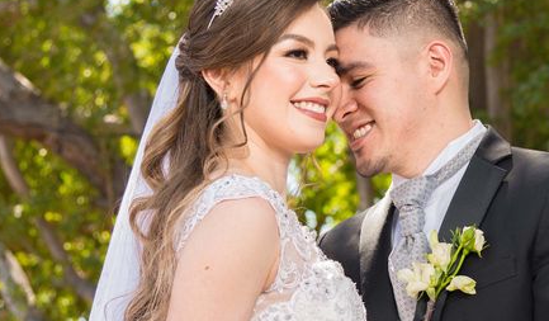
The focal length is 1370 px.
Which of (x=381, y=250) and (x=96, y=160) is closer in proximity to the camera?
(x=381, y=250)

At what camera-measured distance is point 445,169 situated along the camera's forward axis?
350cm

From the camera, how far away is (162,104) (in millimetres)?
3589

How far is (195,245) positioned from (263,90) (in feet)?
1.56

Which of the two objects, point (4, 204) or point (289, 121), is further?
point (4, 204)

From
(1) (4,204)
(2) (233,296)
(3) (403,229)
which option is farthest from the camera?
(1) (4,204)

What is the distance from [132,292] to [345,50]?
2.78 feet

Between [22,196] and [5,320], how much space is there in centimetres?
176

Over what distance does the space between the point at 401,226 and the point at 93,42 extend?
6438mm

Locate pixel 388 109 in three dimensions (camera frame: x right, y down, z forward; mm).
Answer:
(296, -132, 3545)

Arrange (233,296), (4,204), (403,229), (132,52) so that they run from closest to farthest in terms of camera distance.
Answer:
(233,296), (403,229), (132,52), (4,204)

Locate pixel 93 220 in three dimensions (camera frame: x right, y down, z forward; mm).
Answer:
(-1490, 491, 11294)

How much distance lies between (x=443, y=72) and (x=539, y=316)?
0.83 meters

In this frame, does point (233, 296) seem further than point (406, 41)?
No

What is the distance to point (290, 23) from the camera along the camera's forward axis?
328cm

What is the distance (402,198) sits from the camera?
11.6 ft

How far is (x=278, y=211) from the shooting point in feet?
10.3

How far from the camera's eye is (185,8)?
9509 millimetres

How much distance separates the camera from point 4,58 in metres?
12.9

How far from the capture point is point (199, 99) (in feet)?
11.2

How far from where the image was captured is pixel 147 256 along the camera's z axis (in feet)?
10.5

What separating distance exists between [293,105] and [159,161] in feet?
1.35

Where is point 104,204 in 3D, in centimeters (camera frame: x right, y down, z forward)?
(-129, 34, 1040)
